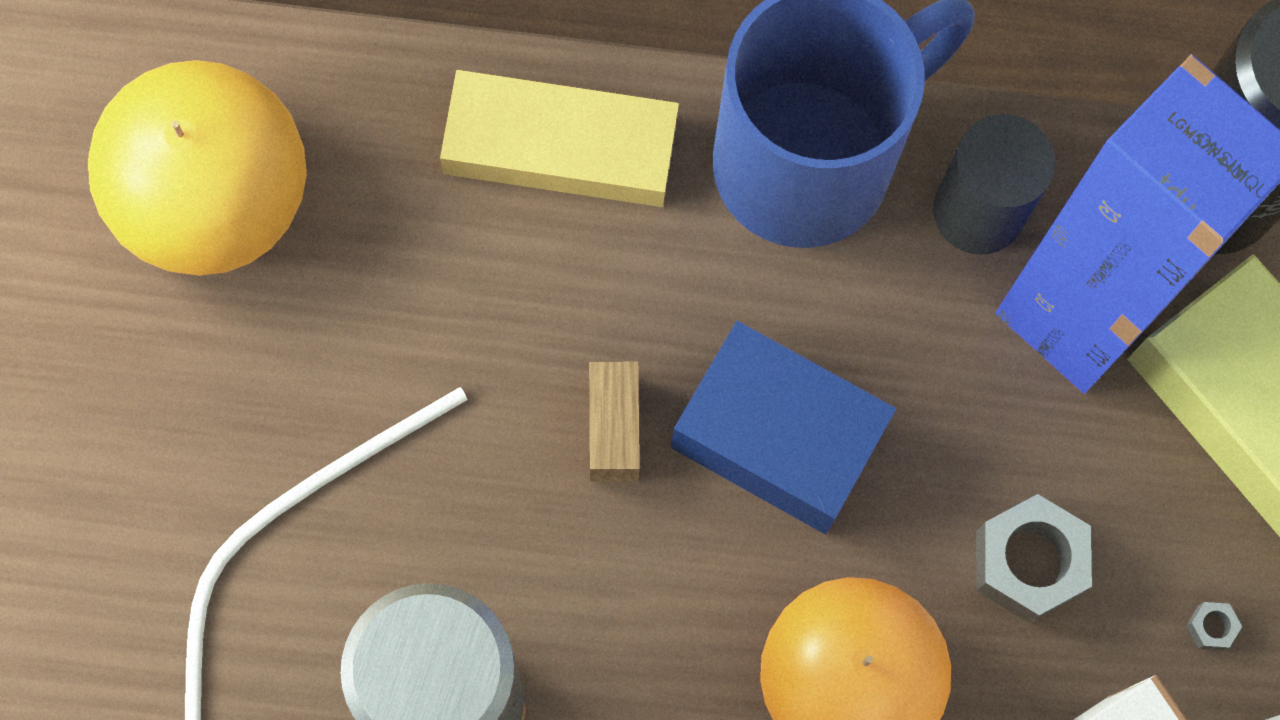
**Question:** How far do you reckon the cylinder at (993, 183) is from the nut at (1060, 535)? Use cm.
**Answer:** Best guess: 13.1 cm.

**Question:** How far do you reckon the block at (559, 138) is from the mug at (823, 110)? Use cm.
**Answer:** Best guess: 10.5 cm.

**Question:** How far do you reckon the spot at pixel (787, 281) is from the spot at pixel (1159, 98)? Use cm.
**Answer:** Best guess: 21.4 cm.

**Question:** How far do you reckon the spot at pixel (405, 419) is from the spot at pixel (903, 129)? Use cm.
**Answer:** Best guess: 21.5 cm.

**Question:** How far do you reckon the spot at pixel (941, 75) is from the spot at pixel (860, 430)? Use cm.
**Answer:** Best guess: 109.8 cm.

**Question:** If I'm looking through this camera, how far away is the nut at (1060, 535)? Use cm.
**Answer:** It's 80.9 cm away.

**Question:** Let me know whether the spot at pixel (860, 430) is farther from the camera than 120 cm. Write 1 for yes and 0 for no.
**Answer:** 0

